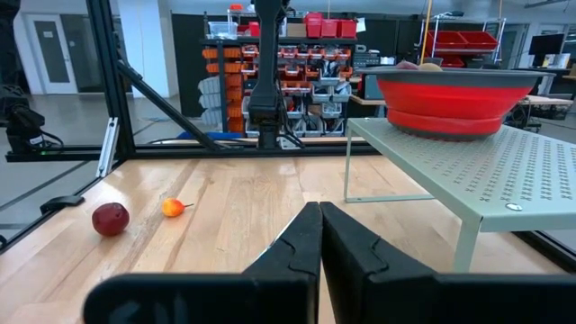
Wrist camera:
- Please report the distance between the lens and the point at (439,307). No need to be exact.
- 3 cm
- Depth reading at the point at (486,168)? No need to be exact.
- 27 cm
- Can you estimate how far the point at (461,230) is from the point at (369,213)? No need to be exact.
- 29 cm
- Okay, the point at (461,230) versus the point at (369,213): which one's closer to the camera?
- The point at (461,230)
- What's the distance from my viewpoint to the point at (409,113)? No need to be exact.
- 36 cm
